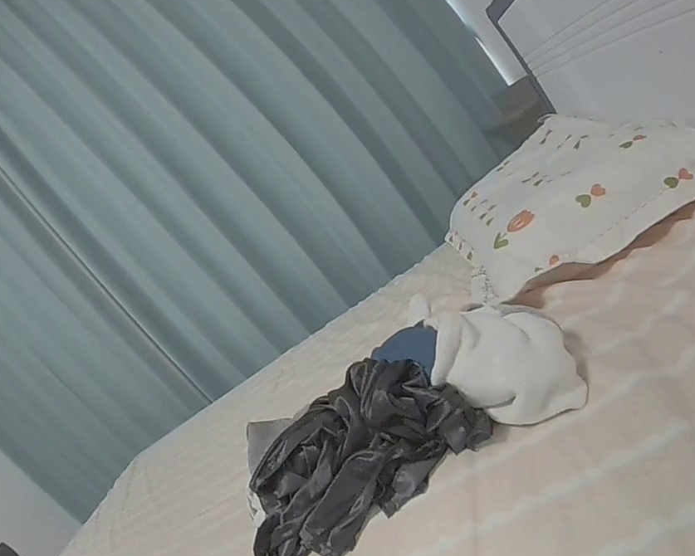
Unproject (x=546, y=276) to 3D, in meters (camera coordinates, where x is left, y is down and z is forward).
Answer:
(-0.278, -0.012, 0.594)

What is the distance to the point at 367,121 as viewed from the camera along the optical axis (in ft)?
4.99

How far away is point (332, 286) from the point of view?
66.27 inches

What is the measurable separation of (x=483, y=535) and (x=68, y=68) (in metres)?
2.00

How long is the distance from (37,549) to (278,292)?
2.29 metres

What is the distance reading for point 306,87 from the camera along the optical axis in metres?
1.50

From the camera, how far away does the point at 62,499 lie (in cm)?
219.8

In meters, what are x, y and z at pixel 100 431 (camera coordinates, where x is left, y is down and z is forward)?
(1.353, 0.775, 2.004)

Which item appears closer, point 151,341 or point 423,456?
point 423,456

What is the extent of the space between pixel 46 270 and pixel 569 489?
2148mm

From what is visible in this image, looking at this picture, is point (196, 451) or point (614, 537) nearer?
point (614, 537)

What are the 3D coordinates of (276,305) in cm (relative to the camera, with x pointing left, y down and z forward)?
(28.3, 10.5, 172.4)

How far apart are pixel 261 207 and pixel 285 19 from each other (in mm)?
668

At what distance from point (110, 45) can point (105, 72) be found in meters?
0.11

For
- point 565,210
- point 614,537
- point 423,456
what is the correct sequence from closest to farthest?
point 614,537, point 423,456, point 565,210

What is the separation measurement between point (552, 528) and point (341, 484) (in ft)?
0.80

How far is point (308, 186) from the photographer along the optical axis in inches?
62.61

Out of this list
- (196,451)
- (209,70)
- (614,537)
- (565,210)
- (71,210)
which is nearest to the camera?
(614,537)

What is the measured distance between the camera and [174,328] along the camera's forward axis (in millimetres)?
1786

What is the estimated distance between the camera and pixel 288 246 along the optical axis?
1.66 metres

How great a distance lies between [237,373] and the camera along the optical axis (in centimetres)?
182.2

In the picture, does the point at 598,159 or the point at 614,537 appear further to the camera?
the point at 598,159

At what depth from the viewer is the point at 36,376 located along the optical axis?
1.93m
